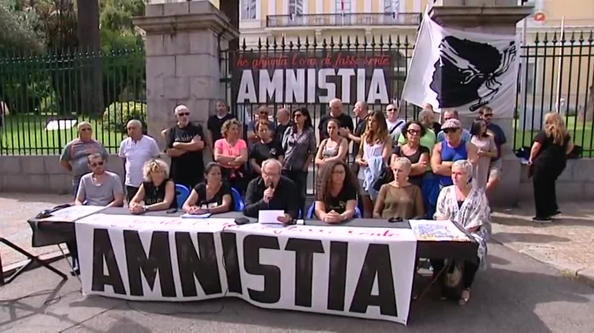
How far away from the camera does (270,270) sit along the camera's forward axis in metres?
4.37

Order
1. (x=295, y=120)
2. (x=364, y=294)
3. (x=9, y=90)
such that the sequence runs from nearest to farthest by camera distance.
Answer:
(x=364, y=294) → (x=295, y=120) → (x=9, y=90)

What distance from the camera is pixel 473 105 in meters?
8.35

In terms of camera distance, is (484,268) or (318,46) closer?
(484,268)

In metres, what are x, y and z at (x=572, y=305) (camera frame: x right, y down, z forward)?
(2.45, 1.23, 4.58)

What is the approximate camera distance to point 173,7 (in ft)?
27.2

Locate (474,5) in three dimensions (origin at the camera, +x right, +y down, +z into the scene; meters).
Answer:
(2.82, -2.56, 8.20)

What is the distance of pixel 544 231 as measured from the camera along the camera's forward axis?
7016 mm

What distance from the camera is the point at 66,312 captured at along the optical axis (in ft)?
14.9

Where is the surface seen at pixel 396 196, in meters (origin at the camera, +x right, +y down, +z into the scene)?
(0.99, 0.30, 5.15)

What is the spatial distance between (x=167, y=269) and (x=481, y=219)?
9.62 feet

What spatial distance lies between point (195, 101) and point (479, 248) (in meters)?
5.39

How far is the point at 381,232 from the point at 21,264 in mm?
4122

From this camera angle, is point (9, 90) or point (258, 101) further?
point (9, 90)

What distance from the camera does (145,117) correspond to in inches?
457

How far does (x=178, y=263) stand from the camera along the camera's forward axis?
4.59 metres

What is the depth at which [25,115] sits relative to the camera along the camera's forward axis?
1033cm

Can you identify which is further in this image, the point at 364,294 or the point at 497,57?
the point at 497,57

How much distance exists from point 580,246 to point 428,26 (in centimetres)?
407

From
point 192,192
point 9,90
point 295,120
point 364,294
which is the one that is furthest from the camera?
point 9,90

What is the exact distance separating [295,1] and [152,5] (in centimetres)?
3722

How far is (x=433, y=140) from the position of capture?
6.57 meters

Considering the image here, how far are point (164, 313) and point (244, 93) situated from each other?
510 centimetres
